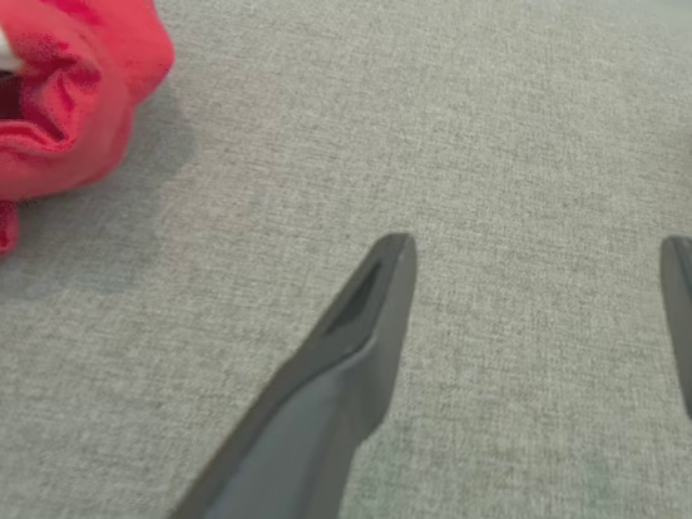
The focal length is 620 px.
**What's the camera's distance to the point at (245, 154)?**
19.7 cm

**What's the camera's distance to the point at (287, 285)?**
16.7 cm

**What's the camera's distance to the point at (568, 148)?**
20.5 cm

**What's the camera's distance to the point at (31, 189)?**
15.1 cm

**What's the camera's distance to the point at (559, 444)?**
14.0 cm

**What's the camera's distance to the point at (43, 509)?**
13.7 cm

